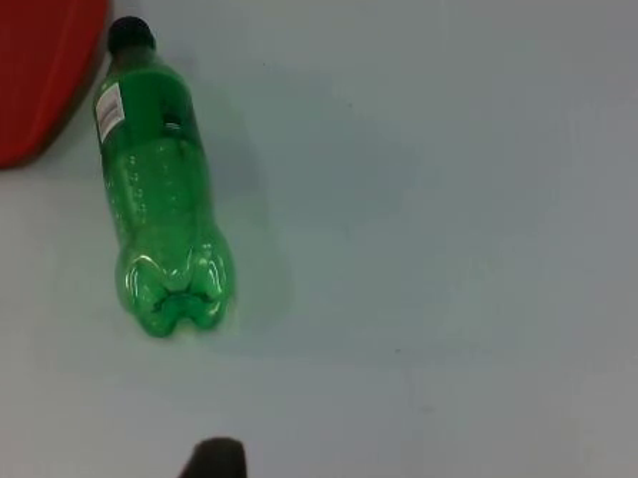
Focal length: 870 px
I'd like to know the width of the bottle at (x=173, y=274).
About 5.8cm.
Which sits closer to the camera, the black cap at (x=129, y=30) or the bottle at (x=173, y=274), in this frame?
The bottle is closest.
